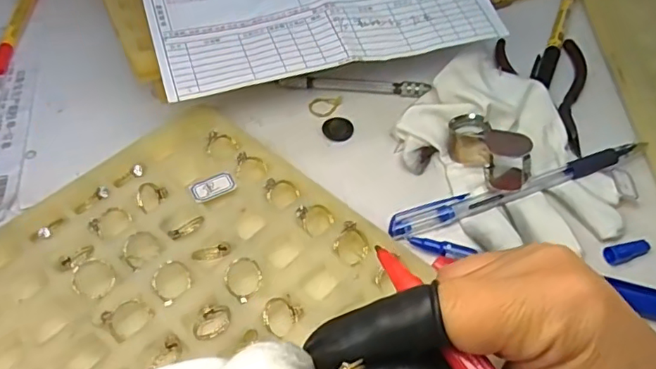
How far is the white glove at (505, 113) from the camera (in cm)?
31.4
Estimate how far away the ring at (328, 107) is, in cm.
36.1
